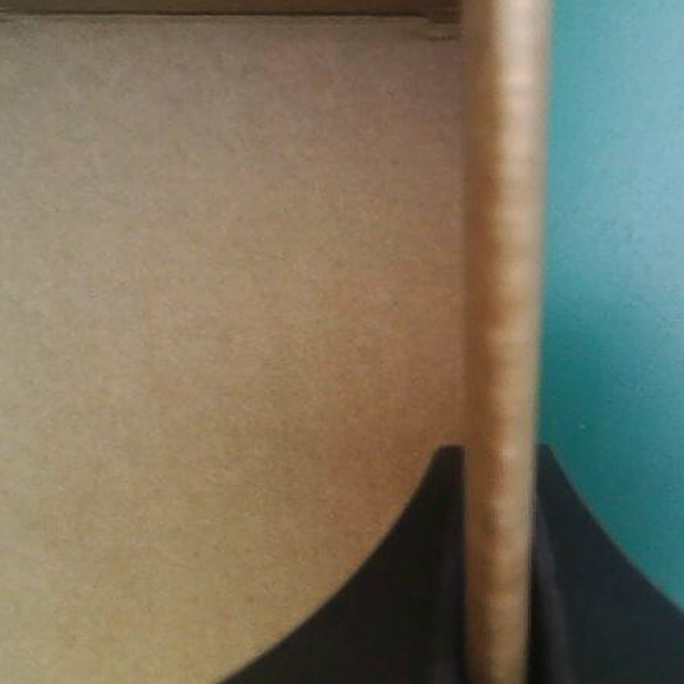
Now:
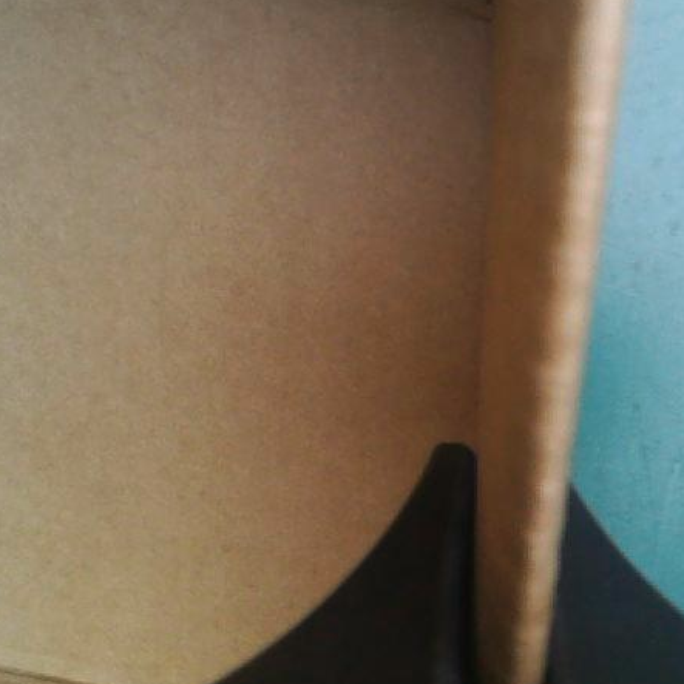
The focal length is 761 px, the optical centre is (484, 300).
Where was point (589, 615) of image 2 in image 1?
on the gripper
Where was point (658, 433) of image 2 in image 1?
[682, 477]
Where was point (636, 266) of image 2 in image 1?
out of view
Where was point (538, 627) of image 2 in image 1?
on the gripper
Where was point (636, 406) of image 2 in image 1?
[670, 456]
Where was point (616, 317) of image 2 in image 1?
[666, 394]
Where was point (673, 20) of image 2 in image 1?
out of view
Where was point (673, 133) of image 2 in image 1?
out of view
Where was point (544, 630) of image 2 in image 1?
on the gripper
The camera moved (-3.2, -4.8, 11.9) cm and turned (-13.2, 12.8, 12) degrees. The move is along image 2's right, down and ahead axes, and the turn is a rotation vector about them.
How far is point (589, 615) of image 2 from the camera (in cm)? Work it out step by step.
In image 1: it moves with the camera, so can't triangulate
Estimated depth ~ 7.5 cm
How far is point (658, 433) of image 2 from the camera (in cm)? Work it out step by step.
In image 1: (682, 477)
Lens distortion: small
With the camera's turn undone = (682, 477) rotated by (13.2, -12.8, -12) degrees = (519, 271)
Disparity in y = 271 - 433 = -162 px
Pixels from centre = 271 - 300 = -29 px
Depth = (focal length * move down - pixels from centre * move ahead) / disparity = (761 * (-4.8) - (-29) * 11.9) / (-162) = (-3652.8 - (-345.1)) / (-162) = -3307.7 / (-162) = 20.4 cm
